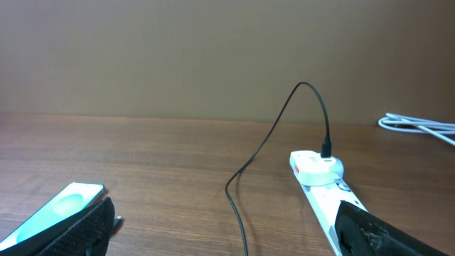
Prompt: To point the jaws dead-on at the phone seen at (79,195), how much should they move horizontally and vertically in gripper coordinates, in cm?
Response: Left: 23.3 centimetres; down: 17.9 centimetres

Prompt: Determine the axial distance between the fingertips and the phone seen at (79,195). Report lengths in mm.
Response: 213 millimetres

